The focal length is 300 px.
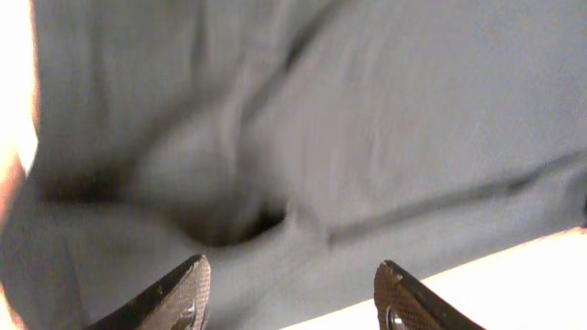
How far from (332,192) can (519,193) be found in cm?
24.8

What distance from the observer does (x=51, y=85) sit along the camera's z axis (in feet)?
0.58

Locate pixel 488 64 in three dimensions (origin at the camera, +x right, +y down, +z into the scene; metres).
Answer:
(0.187, -0.098, 0.286)

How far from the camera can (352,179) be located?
0.864 ft

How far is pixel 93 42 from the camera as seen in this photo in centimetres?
17.8

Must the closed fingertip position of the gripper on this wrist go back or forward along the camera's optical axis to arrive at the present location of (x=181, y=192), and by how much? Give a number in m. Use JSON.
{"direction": "forward", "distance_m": 0.121}

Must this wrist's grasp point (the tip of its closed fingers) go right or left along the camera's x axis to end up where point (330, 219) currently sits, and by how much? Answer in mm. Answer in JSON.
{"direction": "right", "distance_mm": 33}

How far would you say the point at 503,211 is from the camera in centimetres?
34.5

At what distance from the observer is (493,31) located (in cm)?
27.9

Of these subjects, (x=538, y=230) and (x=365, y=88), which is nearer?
(x=365, y=88)

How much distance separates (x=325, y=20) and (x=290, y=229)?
0.17m

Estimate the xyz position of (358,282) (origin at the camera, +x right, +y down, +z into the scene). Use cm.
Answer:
(6.2, 11.5, 29.3)

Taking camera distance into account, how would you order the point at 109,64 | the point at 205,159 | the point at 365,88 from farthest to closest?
the point at 365,88 > the point at 205,159 > the point at 109,64

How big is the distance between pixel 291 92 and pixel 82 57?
0.14 meters

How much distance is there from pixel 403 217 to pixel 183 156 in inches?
8.29

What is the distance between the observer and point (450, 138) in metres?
0.29

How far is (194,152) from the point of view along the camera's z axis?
8.39 inches

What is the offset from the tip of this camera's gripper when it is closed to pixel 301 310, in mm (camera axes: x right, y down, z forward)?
(7, 101, 182)

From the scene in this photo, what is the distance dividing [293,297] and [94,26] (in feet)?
0.83

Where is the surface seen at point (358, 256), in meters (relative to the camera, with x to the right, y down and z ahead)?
(0.061, 0.086, 0.285)

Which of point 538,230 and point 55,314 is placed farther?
point 538,230

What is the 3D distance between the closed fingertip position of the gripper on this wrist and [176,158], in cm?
14.7

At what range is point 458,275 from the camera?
13.46 inches

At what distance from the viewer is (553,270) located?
409mm

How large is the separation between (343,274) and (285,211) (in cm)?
9.3

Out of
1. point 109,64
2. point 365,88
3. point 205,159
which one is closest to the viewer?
point 109,64

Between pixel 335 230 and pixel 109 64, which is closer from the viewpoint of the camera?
pixel 109 64
